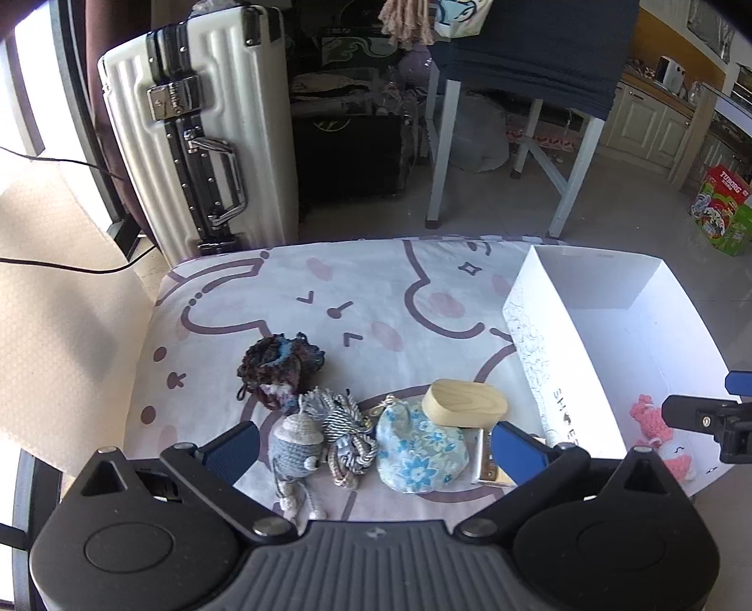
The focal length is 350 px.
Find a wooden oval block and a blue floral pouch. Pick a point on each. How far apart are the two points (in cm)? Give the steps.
Wooden oval block: at (464, 404), depth ~ 33.2 cm
Blue floral pouch: at (419, 451), depth ~ 31.0 cm
Gap in the image plane ~ 6.2 cm
Depth gap = 33.2 - 31.0 = 2.2 cm
Straight-line distance = sqrt(gap in the image plane**2 + depth gap**2) = sqrt(6.2**2 + 2.2**2) = 6.6 cm
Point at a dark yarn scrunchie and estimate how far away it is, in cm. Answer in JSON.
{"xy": [280, 364], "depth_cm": 32.4}
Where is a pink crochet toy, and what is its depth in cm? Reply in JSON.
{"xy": [651, 423], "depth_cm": 32.3}
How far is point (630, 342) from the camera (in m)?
0.433
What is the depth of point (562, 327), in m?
0.309
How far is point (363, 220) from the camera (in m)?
0.826
